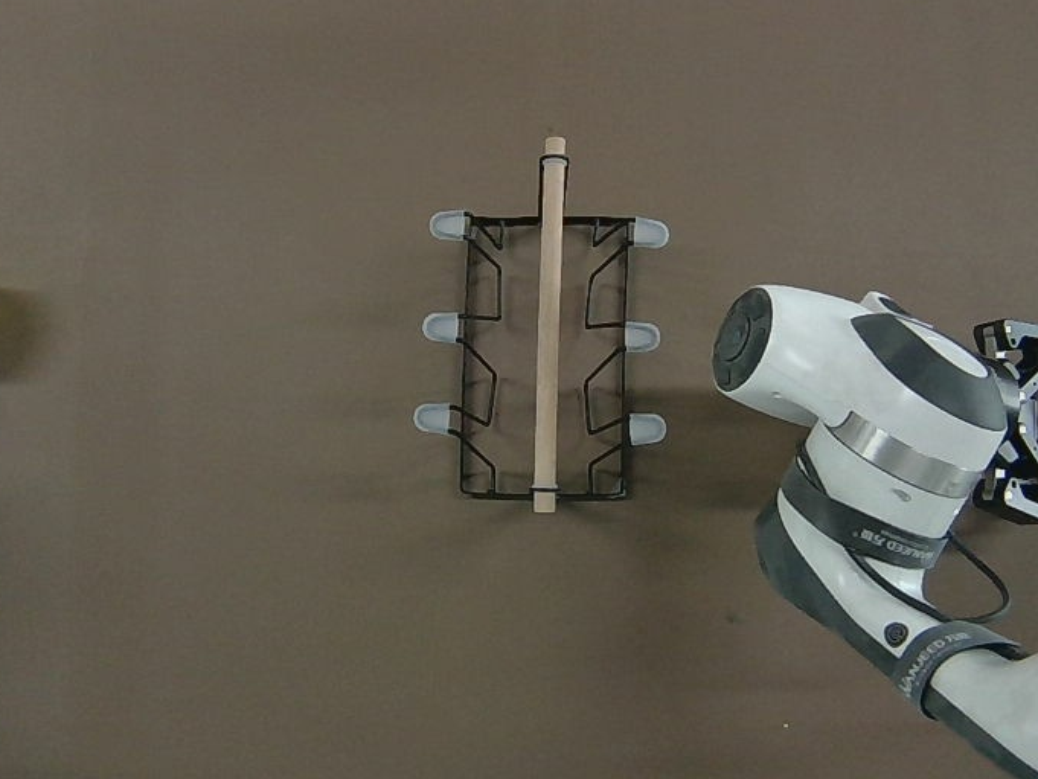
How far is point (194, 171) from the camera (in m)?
0.878
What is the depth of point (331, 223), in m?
0.875
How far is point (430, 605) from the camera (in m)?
0.838
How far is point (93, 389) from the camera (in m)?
0.849
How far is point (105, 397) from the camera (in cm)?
84.9
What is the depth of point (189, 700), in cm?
82.7
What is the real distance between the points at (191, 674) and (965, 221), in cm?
73.3
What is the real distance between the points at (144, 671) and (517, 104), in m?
0.552
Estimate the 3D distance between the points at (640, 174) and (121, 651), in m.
0.571
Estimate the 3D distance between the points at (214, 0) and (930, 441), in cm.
68.1
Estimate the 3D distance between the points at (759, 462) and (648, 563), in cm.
12.2
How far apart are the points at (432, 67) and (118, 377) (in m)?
0.365
